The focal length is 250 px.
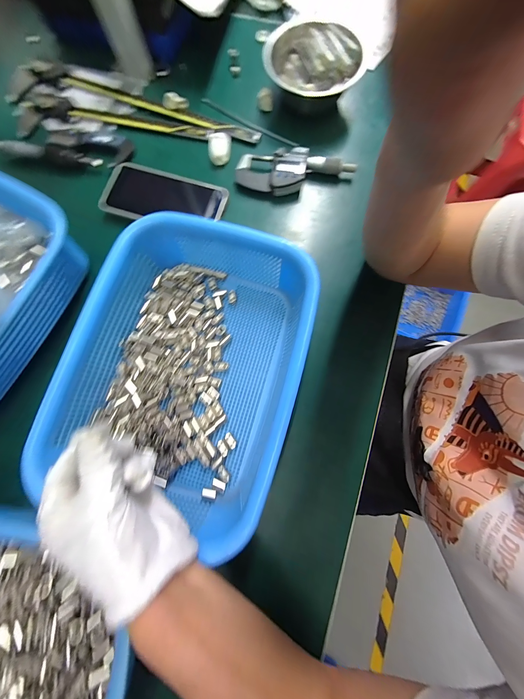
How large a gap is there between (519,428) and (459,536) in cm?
9.1

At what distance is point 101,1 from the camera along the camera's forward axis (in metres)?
0.32

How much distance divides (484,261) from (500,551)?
0.660ft

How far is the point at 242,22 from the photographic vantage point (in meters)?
0.41

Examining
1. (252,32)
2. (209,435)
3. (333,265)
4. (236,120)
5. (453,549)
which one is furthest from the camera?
(252,32)

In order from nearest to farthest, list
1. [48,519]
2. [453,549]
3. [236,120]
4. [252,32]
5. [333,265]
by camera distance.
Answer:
[48,519] → [453,549] → [333,265] → [236,120] → [252,32]

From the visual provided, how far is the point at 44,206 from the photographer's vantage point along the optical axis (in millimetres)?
265

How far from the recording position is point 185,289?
0.30 meters

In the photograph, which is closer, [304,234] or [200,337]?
[200,337]

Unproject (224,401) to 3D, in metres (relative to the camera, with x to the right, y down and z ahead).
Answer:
(-0.042, 0.058, 0.283)

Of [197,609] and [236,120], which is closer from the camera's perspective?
[197,609]

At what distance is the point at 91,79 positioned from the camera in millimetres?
387

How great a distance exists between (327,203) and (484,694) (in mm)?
455

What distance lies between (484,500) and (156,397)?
0.30 m

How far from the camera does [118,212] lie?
0.33 metres

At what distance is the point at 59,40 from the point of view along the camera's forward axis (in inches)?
16.30

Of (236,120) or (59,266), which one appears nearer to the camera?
(59,266)

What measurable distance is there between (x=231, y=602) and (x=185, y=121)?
0.55 metres

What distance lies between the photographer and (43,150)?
344mm

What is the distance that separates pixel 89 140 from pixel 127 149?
0.176 ft

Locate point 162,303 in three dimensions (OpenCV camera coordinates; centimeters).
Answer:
(-11.5, -5.3, 29.5)

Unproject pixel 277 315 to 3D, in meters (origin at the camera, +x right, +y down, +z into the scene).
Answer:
(0.018, -0.041, 0.304)

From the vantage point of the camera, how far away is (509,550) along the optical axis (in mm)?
163
